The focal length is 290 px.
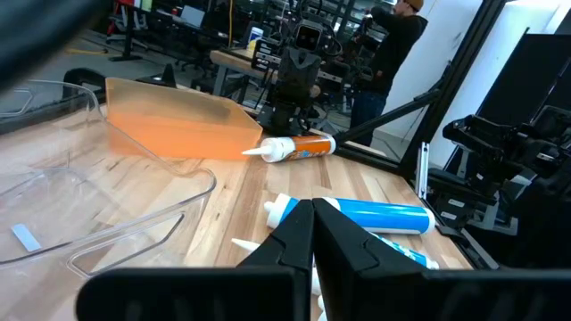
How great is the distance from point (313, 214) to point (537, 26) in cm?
301.0

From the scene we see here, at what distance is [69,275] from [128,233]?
0.067 m

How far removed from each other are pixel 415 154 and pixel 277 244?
77.9 cm

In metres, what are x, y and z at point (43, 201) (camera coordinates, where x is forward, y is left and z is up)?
(0.305, 0.261, -0.041)

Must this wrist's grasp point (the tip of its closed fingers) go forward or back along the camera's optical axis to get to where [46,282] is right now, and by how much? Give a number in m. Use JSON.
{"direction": "forward", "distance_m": 0.122}

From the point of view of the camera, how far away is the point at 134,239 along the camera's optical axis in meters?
0.300

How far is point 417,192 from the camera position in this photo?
2.298 ft

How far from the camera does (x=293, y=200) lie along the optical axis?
39.0cm

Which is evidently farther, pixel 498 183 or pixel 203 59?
pixel 203 59

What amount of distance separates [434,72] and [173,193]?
3867 millimetres

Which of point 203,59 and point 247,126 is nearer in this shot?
point 247,126

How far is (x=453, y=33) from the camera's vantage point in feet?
11.022

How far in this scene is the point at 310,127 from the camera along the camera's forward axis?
76.6cm

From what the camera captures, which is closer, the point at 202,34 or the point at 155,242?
the point at 155,242

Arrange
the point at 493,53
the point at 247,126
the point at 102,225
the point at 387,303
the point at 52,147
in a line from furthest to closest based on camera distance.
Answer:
the point at 493,53
the point at 247,126
the point at 52,147
the point at 102,225
the point at 387,303

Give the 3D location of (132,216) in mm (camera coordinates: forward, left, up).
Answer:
(330, 178, -60)

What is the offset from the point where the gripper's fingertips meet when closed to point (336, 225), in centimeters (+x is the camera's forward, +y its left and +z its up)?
(-2.8, -0.4, 0.2)

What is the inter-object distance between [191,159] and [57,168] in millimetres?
188

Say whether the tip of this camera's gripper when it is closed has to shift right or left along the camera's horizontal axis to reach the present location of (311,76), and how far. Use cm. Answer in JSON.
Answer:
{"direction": "right", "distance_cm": 3.6}

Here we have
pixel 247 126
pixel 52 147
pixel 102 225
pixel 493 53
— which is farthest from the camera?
pixel 493 53

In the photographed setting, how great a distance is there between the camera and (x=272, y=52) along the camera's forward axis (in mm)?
563

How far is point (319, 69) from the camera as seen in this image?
1.854ft

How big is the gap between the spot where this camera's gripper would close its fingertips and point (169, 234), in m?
0.254

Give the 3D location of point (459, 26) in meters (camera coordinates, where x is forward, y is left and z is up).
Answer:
(3.319, -2.000, 1.596)

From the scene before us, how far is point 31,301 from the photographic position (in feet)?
0.706

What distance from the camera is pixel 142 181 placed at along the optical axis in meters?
0.394

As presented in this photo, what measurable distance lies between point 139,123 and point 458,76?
68.5cm
